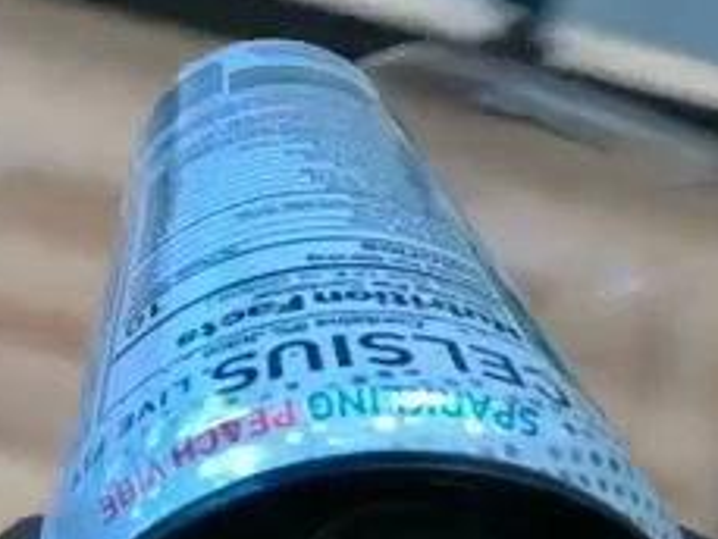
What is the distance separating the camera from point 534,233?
0.416 m

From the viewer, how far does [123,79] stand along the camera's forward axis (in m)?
0.410

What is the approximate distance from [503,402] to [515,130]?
13.85 inches

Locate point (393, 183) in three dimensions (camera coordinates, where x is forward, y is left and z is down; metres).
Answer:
(0.126, -0.004, -0.010)

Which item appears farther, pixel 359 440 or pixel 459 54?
pixel 459 54

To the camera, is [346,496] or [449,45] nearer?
[346,496]

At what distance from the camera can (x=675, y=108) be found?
1.361 feet

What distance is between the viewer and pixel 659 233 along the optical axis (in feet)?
1.381

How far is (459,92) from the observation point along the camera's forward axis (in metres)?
0.418

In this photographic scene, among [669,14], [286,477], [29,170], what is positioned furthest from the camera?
[669,14]

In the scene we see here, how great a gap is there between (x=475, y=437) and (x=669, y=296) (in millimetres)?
360

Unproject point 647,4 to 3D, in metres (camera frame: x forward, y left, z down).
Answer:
(1.295, -0.338, -0.311)

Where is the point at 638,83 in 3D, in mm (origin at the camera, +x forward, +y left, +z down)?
(413, -105, -70)

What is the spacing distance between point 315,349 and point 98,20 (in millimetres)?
362

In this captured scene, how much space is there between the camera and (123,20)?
1.358 ft

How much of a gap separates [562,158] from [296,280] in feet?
1.122

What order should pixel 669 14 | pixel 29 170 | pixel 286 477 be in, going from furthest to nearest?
pixel 669 14, pixel 29 170, pixel 286 477

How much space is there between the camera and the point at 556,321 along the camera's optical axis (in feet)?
1.348

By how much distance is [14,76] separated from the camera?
406 millimetres

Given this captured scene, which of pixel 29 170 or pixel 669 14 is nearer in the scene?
pixel 29 170

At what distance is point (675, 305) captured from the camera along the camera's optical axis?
1.367 feet

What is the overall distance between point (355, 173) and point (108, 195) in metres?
0.295
